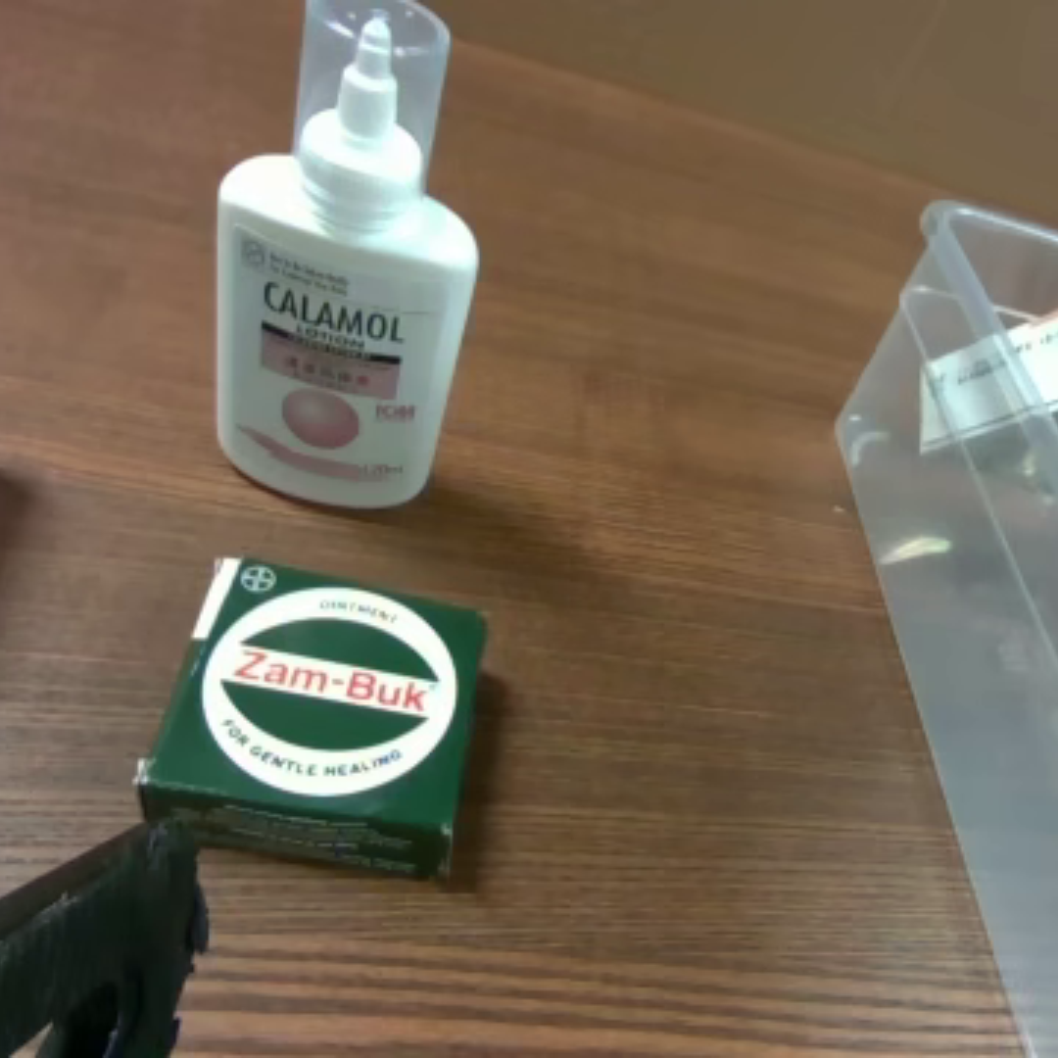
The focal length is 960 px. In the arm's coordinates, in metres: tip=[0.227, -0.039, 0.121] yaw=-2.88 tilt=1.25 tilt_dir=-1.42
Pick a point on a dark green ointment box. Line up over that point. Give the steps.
Dark green ointment box: pixel (307, 759)
Going straight down, the gripper lands: below the picture
Offset right in the picture ≈ -0.044 m
Offset up in the picture ≈ 0.065 m
Picture right, in the arm's axes = (cos(yaw), sin(yaw)) = (cos(-2.88), sin(-2.88)) = (-0.966, -0.259)
Picture up, in the arm's axes = (-sin(yaw), cos(yaw)) = (0.259, -0.966)
Move = offset right × picture right + offset up × picture up = -0.044 × (-0.966, -0.259) + 0.065 × (0.259, -0.966) = (0.059, -0.051) m
Goal = tip + move = (0.227, -0.039) + (0.059, -0.051) = (0.286, -0.090) m
Length of the move = √(0.059² + (-0.051)²) = 0.078 m
Lined up to begin with (within 0.02 m)? 0.078 ≥ 0.02, so no
